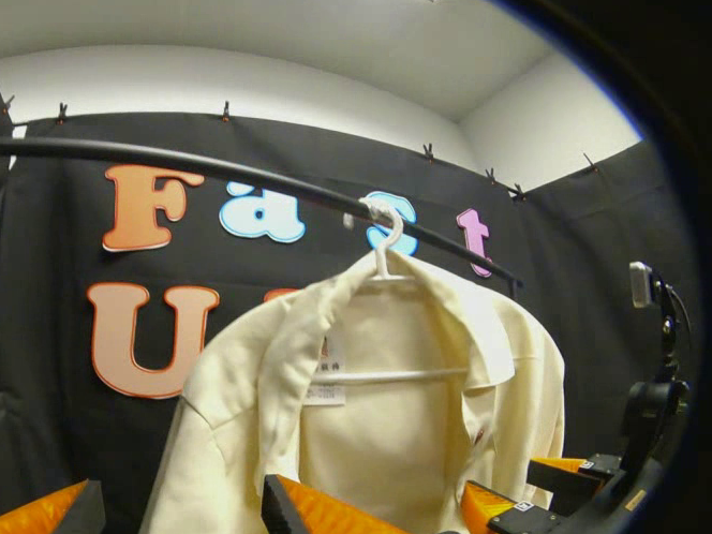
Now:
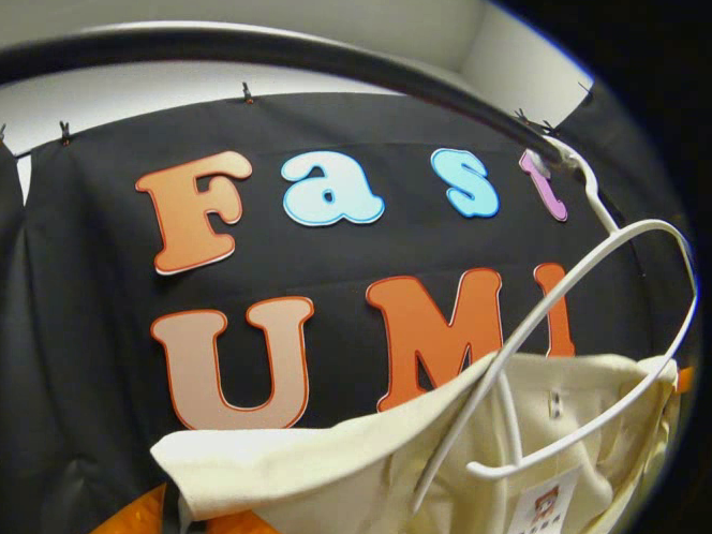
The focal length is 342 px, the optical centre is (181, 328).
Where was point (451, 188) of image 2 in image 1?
[373, 227]
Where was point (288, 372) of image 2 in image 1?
[188, 347]
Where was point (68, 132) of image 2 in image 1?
[64, 113]
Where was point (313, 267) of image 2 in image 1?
[230, 268]
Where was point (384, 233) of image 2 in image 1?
[297, 253]
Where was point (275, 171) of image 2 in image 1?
[222, 184]
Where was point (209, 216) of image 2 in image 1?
[157, 210]
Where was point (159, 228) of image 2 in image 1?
[114, 212]
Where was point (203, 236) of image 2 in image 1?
[147, 226]
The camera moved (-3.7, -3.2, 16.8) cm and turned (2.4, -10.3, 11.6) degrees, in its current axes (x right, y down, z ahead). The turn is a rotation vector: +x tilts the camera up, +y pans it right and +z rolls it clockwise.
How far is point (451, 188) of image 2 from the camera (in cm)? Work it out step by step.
Match in image 1: (373, 227)
Lens distortion: too large to triangulate
Estimated depth ~ 57.9 cm
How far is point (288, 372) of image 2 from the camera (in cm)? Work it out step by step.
Match in image 1: (188, 347)
Lens distortion: too large to triangulate
Estimated depth ~ 62.9 cm
